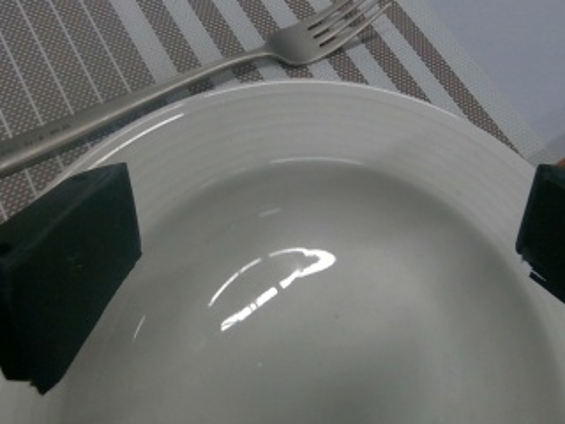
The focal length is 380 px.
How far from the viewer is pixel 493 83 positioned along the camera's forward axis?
19.2 cm

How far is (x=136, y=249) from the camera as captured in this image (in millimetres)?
88

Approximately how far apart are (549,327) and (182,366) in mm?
128

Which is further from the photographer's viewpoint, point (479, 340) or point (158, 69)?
point (158, 69)

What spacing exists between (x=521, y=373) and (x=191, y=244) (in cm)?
12.6

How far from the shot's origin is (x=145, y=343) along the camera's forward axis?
133mm

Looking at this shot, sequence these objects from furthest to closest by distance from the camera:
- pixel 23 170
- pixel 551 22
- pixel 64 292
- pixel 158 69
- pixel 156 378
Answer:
pixel 551 22 > pixel 158 69 > pixel 23 170 > pixel 156 378 > pixel 64 292

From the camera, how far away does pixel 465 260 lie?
142 millimetres

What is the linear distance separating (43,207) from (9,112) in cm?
12.5

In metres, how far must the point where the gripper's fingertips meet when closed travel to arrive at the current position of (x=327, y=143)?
0.042

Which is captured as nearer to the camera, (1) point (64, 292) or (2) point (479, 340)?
(1) point (64, 292)

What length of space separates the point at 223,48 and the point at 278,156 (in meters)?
0.074

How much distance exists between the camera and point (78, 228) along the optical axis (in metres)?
0.069

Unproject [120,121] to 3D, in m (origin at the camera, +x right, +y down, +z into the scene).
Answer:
(-0.069, -0.039, 0.167)

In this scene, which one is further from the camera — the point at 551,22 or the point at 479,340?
the point at 551,22

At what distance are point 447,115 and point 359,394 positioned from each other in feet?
0.353

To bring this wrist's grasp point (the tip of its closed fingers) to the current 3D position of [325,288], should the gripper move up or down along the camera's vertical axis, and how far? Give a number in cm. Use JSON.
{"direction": "down", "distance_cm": 3.4}

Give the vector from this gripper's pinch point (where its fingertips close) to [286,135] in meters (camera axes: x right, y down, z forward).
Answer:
(-0.009, -0.024, 0.035)

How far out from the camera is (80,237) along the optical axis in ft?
0.227

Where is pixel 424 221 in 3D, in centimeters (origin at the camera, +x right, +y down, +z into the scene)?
(5.5, 0.4, 14.5)

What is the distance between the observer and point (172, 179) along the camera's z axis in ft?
0.446

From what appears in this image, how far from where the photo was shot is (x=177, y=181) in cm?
13.7

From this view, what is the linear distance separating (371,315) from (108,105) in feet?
0.457

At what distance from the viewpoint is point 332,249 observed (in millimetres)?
150

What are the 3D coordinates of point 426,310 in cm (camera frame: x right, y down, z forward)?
(5.6, 3.8, 14.5)

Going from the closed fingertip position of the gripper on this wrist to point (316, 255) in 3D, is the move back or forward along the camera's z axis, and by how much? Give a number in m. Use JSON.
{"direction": "forward", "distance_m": 0.042}

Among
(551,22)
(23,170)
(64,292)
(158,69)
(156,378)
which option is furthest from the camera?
(551,22)
